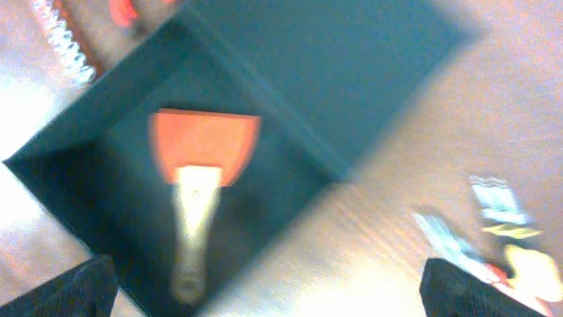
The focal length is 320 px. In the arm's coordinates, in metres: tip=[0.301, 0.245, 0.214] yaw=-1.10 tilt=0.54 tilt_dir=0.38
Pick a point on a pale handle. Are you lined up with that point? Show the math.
Pale handle: at (196, 194)
Going straight down, the gripper lands at: (257, 217)
Gap right in the image ≈ -0.059 m
Gap up in the image ≈ 0.023 m
Image right, in the arm's axes = (cos(yaw), sin(yaw)) = (cos(-1.10), sin(-1.10)) = (0.454, -0.891)
Image up, in the arm's axes = (-sin(yaw), cos(yaw)) = (0.891, 0.454)
Move = gap right * image right + gap up * image up = -0.059 * (0.454, -0.891) + 0.023 * (0.891, 0.454) = (-0.006, 0.063) m
Target = tip + move = (0.301, 0.245) + (-0.006, 0.063) = (0.295, 0.308) m
Length of the move = sqrt((-0.006)^2 + 0.063^2) = 0.063 m
Lined up (within 0.02 m)? 0.063 >= 0.02, so no
